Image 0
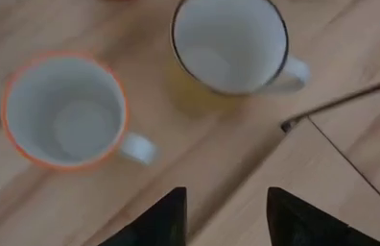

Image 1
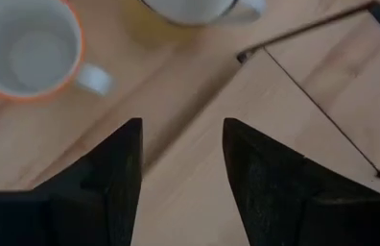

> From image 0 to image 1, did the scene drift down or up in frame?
up
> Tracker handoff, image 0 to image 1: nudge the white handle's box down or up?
up
